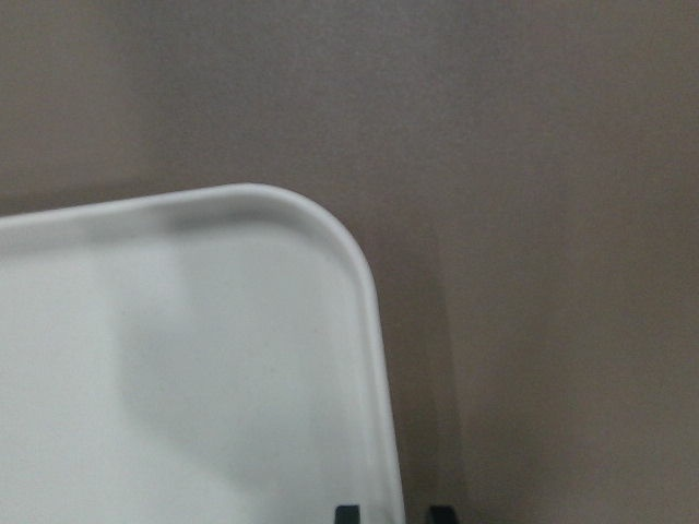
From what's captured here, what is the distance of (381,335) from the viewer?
0.486 feet

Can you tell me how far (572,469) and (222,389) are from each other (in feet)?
0.352

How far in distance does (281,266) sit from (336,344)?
28 millimetres

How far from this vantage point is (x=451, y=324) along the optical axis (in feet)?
0.484

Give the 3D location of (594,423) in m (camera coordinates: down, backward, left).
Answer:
(0.048, -0.149, -0.072)

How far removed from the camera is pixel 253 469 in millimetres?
152

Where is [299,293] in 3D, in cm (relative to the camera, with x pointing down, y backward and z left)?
(1.0, -14.7, 1.5)

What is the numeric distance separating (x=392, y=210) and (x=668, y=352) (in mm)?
90

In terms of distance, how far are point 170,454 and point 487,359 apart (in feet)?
0.325

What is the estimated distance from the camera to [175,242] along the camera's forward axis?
147 millimetres

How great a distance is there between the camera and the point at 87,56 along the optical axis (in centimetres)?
14.4

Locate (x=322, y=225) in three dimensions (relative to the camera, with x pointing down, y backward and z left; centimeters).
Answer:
(-1.0, -14.1, 0.8)

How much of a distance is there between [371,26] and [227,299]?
8.7 cm

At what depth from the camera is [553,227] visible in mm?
143

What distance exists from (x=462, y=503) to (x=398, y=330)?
0.058 m

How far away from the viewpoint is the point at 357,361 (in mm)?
148

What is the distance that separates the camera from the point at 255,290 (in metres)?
0.147

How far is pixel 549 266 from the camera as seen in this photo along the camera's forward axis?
5.67 inches
